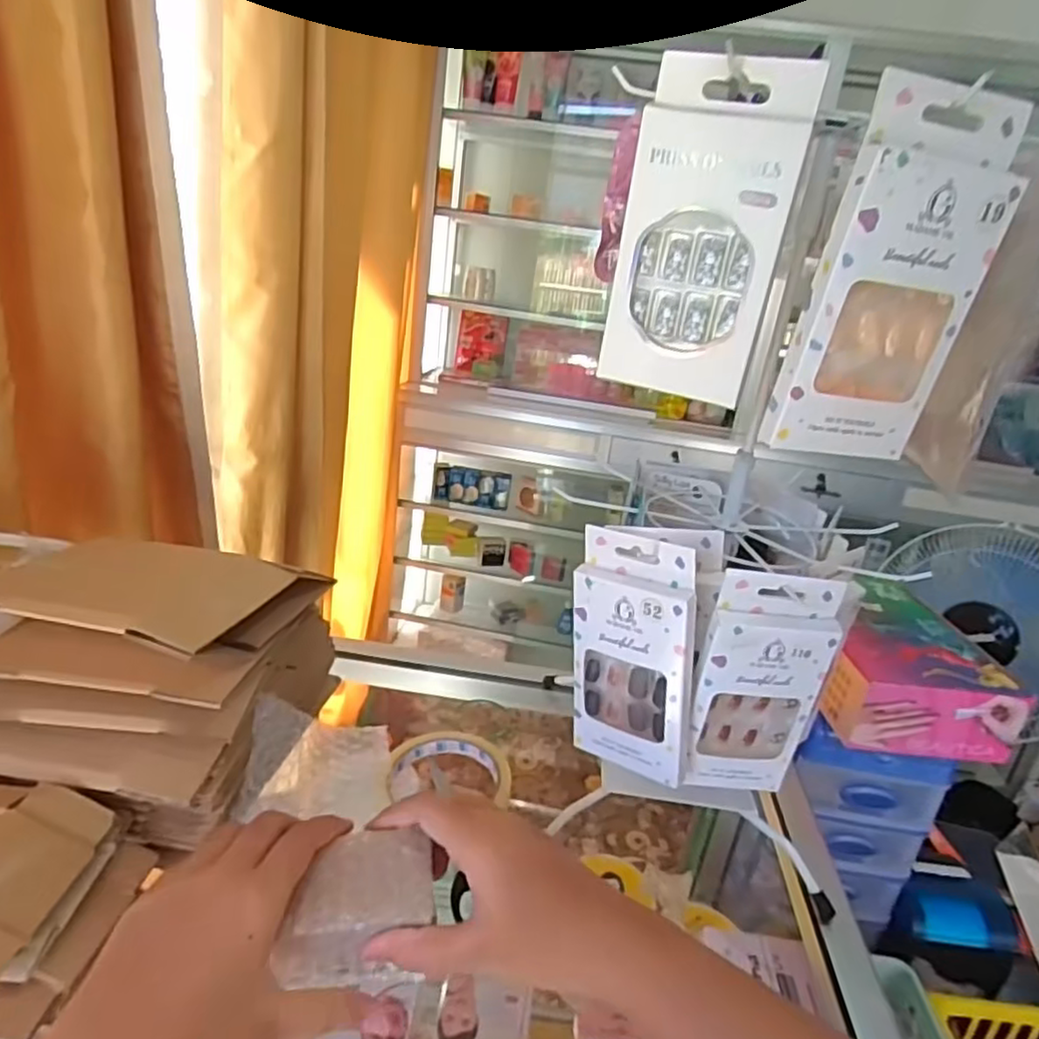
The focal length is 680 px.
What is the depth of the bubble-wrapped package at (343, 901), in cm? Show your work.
Edge pixels: (370, 829), (371, 993)
Actual size ≈ 8.7 cm
Size in pixels = √((371 - 370)² + (993 - 829)²) = 164 px
Distance = focal length × actual size / size in pixels = 680 × 8.7 / 164 = 36.1 cm
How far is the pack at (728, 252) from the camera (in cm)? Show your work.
Edge pixels: (747, 54), (662, 392)
Actual size ≈ 15.4 cm
Size in pixels = √((747 - 662)² + (392 - 54)²) = 349 px
Distance = focal length × actual size / size in pixels = 680 × 15.4 / 349 = 30.0 cm
